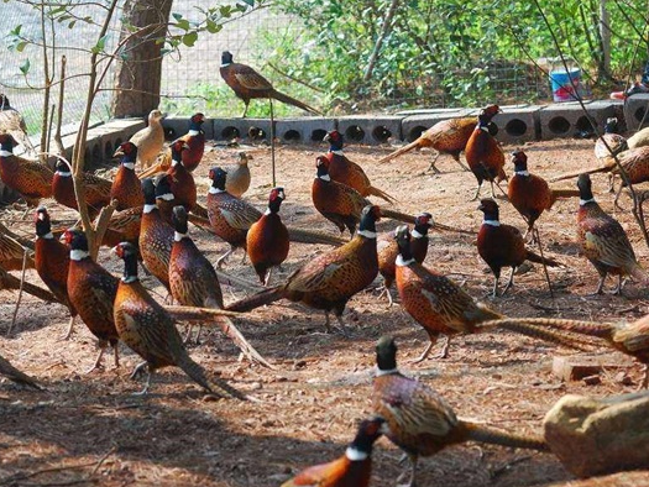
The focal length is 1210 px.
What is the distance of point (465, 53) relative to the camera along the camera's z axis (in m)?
14.6

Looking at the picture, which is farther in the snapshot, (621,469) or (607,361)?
(607,361)

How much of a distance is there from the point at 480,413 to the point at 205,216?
453 cm

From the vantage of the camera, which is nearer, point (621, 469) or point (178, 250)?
point (621, 469)

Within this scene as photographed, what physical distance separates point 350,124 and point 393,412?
29.0 feet

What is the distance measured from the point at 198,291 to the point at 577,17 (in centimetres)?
949

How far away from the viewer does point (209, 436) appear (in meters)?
5.45

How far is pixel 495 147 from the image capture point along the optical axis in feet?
33.6

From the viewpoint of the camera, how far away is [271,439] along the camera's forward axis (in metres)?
5.46

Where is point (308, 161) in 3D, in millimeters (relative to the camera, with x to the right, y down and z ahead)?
(-169, -867, 12734)

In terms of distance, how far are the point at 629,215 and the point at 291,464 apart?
5.43 meters

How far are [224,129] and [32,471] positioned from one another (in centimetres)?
943

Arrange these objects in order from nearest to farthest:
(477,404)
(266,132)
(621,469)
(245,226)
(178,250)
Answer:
(621,469) < (477,404) < (178,250) < (245,226) < (266,132)

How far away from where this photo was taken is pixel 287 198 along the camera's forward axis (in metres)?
10.9

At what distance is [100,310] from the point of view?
21.3 feet

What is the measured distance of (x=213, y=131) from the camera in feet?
46.6

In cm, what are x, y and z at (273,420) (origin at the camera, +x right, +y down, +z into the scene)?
(-24, 83, 568)

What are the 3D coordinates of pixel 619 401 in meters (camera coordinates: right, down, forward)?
(1.17, 0.63, 4.77)

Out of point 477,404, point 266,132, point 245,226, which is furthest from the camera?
point 266,132

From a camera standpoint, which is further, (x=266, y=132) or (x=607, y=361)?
(x=266, y=132)

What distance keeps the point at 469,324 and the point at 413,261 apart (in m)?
0.53

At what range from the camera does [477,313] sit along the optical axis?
6347 millimetres

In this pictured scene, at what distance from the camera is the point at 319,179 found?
908 centimetres
